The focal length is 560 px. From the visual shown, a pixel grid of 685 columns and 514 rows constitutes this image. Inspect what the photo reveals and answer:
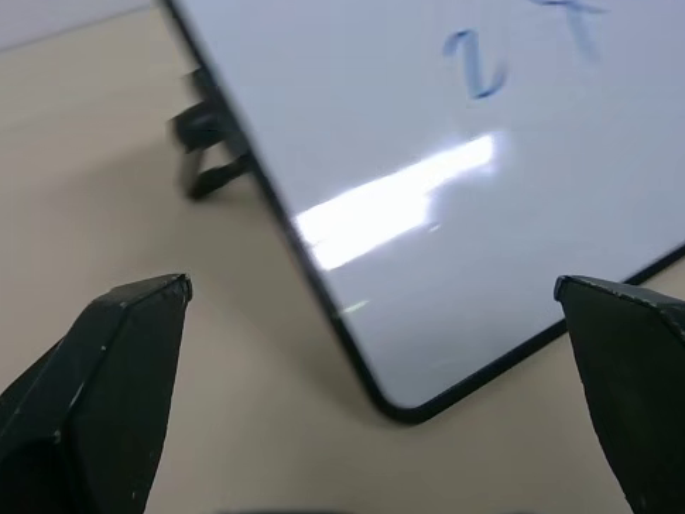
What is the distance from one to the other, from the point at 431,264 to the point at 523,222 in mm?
38

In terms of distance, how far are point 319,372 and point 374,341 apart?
28 millimetres

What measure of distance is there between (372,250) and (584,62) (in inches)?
4.54

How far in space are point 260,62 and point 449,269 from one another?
0.292 ft

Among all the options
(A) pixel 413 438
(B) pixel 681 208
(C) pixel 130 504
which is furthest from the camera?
(B) pixel 681 208

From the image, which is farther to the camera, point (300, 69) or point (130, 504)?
point (300, 69)

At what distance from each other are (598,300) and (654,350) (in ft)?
0.056

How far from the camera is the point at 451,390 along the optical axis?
0.551 ft

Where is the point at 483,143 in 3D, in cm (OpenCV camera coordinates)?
(4.8, -3.9, 19.1)

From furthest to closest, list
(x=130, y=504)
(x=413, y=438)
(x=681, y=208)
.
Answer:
1. (x=681, y=208)
2. (x=413, y=438)
3. (x=130, y=504)

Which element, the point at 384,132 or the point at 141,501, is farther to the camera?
the point at 384,132

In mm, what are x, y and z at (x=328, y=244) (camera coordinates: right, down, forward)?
(-4, -4, 169)

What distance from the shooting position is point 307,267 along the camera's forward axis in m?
0.166

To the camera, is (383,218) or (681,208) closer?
(383,218)

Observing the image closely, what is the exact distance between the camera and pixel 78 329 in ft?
0.231

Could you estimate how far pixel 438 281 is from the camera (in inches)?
6.92

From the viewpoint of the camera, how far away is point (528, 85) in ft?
0.660

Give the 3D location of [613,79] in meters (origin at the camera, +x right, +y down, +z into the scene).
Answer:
(0.103, -0.068, 0.212)

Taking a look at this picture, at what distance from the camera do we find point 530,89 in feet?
0.659

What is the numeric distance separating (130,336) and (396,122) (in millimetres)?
132

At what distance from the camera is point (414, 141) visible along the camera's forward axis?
184mm

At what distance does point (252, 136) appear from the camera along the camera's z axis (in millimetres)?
170

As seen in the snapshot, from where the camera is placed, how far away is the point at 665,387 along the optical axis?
0.074 meters
